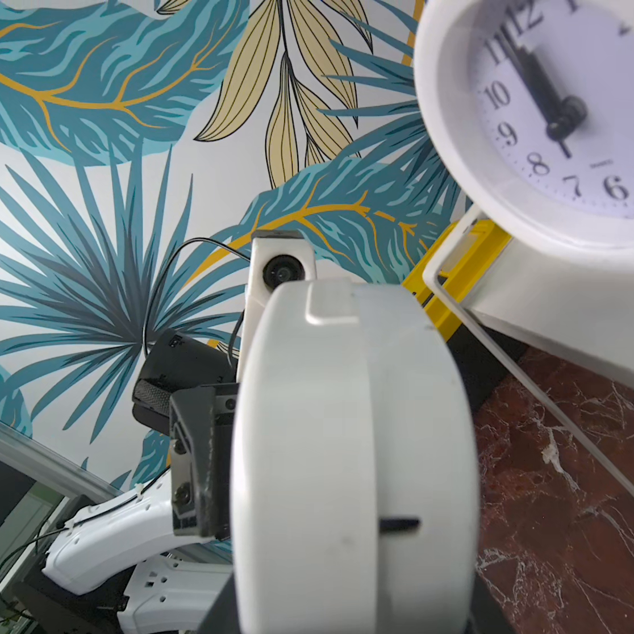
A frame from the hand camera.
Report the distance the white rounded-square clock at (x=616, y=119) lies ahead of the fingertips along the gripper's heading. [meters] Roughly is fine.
0.04 meters from the fingertips.

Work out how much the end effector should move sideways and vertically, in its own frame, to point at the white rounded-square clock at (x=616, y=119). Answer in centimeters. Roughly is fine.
It's 6 centimeters to the right and 9 centimeters up in the gripper's frame.

